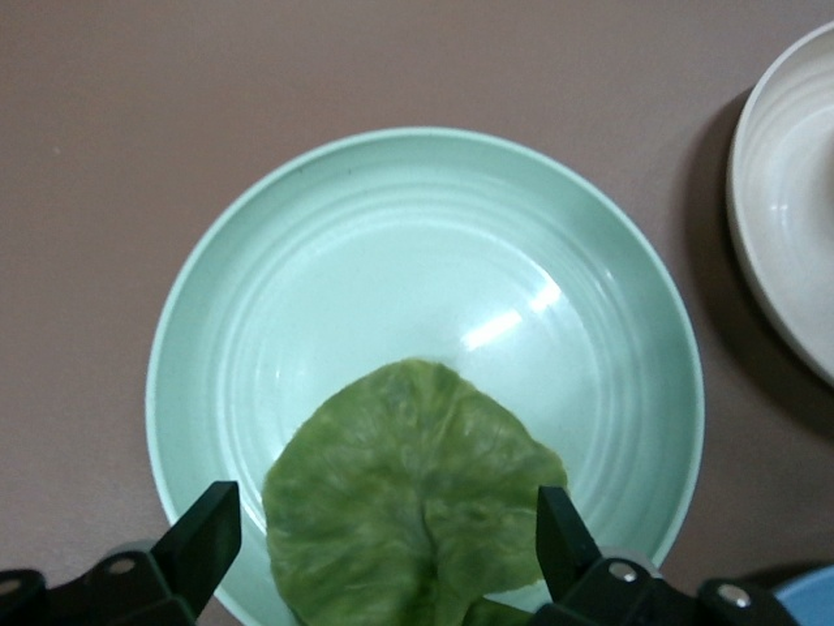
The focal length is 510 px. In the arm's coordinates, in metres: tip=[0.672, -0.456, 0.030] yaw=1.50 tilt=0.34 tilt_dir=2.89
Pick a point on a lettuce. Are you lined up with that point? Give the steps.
Lettuce: at (411, 501)
Spot straight below the gripper: (389, 502)
Offset right in the image ≈ 0.007 m
Offset up in the image ≈ 0.000 m
Image right, in the arm's axes = (cos(yaw), sin(yaw)) = (cos(1.50), sin(1.50)) = (0.071, 0.997)
Image up, in the arm's axes = (-sin(yaw), cos(yaw)) = (-0.997, 0.071)
Move = offset right * image right + offset up * image up = 0.007 * (0.071, 0.997) + 0.000 * (-0.997, 0.071) = (0.000, 0.007) m
Target = tip + move = (0.672, -0.456) + (0.000, 0.007) = (0.672, -0.449) m
Length of the move = sqrt(0.000^2 + 0.007^2) = 0.007 m
Lined up (within 0.02 m)? 0.007 < 0.02, so yes
